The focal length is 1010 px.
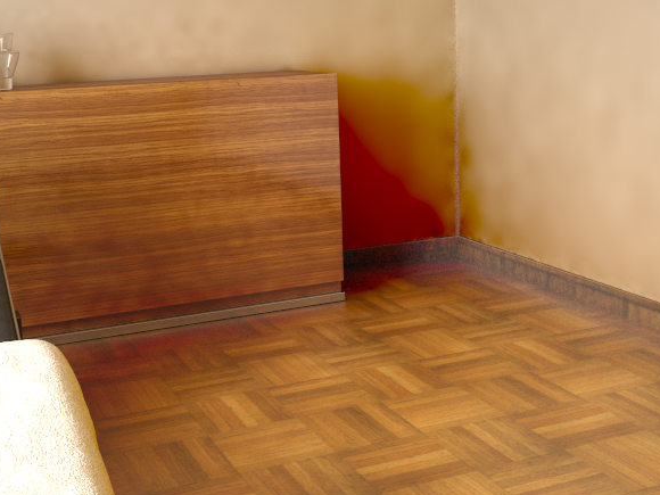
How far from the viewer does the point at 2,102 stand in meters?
3.32

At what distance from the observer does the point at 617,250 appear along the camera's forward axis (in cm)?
366

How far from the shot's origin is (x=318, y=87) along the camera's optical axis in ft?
12.4

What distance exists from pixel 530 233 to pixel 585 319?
58 centimetres

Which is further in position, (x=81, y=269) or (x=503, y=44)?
(x=503, y=44)

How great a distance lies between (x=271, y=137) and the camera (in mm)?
3731

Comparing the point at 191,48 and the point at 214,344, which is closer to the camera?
the point at 214,344

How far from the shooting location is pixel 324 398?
9.76 ft

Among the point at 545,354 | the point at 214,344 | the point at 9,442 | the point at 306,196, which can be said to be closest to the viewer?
the point at 9,442

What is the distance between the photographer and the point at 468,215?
4568 millimetres

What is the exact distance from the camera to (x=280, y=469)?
2.52 meters

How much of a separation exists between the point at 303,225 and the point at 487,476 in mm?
1613

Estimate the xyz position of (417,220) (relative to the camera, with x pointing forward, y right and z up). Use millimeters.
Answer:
(4563, 395, 125)

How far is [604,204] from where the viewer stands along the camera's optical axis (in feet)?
12.1

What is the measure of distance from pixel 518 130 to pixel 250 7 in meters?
1.21

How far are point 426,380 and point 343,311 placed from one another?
813mm

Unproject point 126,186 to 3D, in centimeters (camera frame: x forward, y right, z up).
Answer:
(354, -72, 22)

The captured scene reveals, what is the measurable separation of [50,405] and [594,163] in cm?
253

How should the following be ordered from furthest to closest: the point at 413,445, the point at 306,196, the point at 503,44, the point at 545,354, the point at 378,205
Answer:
the point at 378,205
the point at 503,44
the point at 306,196
the point at 545,354
the point at 413,445

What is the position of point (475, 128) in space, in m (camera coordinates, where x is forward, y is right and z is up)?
(4.42, 0.64, 0.53)

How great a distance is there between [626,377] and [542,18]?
152cm

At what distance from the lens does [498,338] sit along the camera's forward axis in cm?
347
